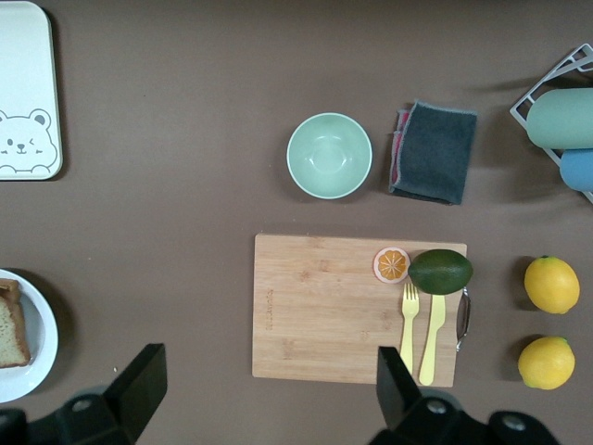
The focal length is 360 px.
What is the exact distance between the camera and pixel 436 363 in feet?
1.888

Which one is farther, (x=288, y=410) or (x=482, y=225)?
(x=288, y=410)

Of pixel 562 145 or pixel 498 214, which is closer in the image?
pixel 562 145

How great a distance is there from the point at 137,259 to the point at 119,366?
0.194 metres

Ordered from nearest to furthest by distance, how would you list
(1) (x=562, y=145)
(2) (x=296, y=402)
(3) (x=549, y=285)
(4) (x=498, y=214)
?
(1) (x=562, y=145) → (3) (x=549, y=285) → (4) (x=498, y=214) → (2) (x=296, y=402)

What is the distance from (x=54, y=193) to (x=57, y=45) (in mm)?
232

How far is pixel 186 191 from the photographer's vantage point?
576 mm

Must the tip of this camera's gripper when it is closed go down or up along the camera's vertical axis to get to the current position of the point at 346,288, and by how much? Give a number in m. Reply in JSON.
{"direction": "down", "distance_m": 0.043}

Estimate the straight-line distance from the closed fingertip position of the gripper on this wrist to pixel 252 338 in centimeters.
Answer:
45.8

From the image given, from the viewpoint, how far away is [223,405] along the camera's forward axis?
61.3 centimetres

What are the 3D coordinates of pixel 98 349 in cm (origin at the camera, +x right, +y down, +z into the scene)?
(-34.5, 21.5, 61.2)

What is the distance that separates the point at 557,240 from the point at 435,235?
0.627ft

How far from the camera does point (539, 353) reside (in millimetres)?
538

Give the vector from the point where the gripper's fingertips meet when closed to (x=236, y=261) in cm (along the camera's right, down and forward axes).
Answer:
(-9.0, 0.2, 42.1)

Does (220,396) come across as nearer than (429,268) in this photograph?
No

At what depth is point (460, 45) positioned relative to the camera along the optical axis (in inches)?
21.05

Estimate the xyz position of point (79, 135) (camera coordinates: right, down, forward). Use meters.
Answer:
(-0.354, -0.142, 0.573)

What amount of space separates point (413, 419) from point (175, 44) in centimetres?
60.4

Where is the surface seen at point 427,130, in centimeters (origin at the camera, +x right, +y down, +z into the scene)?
(19.3, -14.1, 53.6)

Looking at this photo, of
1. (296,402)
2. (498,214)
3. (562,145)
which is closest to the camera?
(562,145)

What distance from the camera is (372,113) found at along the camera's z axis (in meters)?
0.551

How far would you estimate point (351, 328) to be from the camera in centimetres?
57.5

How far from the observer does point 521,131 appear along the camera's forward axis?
0.545 m

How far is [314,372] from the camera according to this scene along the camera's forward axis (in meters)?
0.588

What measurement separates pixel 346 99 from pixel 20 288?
0.602 m

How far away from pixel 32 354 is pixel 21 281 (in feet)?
0.435

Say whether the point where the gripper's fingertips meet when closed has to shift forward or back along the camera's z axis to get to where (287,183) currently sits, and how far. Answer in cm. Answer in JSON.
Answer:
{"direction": "forward", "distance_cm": 40.4}
